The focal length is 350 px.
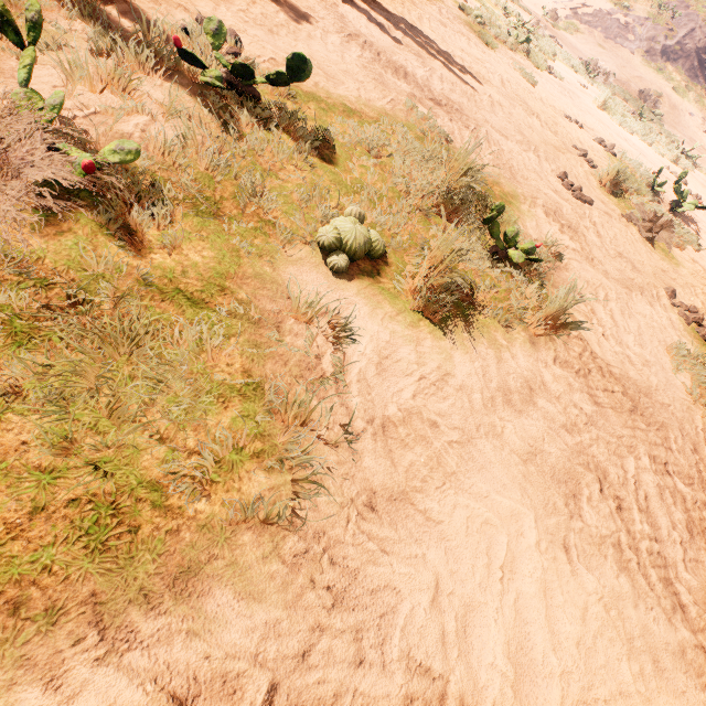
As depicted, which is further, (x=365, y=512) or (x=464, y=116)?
(x=464, y=116)

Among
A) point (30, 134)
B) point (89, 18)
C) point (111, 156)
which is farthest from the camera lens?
point (89, 18)

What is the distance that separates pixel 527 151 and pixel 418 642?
6.12m

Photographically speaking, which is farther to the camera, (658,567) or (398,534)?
(658,567)

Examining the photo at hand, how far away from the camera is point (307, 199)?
2.31 m

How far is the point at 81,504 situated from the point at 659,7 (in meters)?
36.5

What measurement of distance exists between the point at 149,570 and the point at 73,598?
19 centimetres

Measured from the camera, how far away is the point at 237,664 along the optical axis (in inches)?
41.6

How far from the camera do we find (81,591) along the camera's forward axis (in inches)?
40.2

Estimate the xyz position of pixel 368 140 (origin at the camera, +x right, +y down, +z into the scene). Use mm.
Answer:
(142, -1888, 3139)

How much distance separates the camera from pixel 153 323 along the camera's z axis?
1500 mm

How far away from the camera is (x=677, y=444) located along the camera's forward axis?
281cm

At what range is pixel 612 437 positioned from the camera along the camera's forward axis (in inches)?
98.1

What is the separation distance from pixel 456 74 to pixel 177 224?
240 inches

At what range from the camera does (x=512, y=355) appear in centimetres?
250

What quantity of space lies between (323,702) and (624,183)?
845cm

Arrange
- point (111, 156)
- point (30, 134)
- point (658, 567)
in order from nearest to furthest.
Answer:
point (30, 134), point (111, 156), point (658, 567)

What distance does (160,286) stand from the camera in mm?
1600

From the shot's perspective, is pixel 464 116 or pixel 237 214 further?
pixel 464 116

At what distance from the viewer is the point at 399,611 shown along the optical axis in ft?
4.45

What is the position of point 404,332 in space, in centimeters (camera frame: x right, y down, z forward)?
(31, -12, 211)

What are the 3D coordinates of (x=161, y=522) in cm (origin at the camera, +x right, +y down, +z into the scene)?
(-64, 57, 118)

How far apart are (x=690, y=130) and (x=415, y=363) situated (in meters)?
28.3
